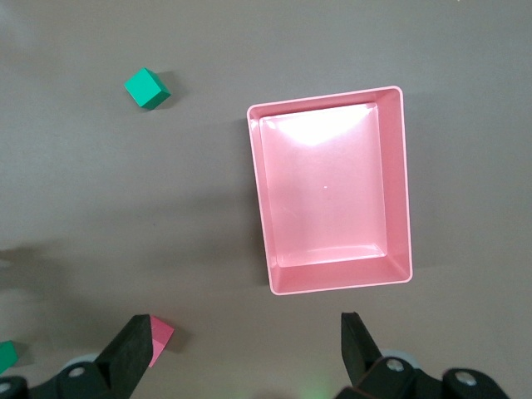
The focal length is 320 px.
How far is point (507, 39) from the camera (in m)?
0.554
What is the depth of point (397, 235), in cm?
57.6
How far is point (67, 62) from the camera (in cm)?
60.1
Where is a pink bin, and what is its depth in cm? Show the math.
Position in the image: (398, 184)
Opposite edges: (323, 96), (347, 288)
Apparent span = √((347 − 323)² + (288 − 96)²) = 193 px
Physical span ≈ 32.6 cm
Depth = focal length × physical span / apparent span = 320 × 32.6 / 193 = 54.1 cm
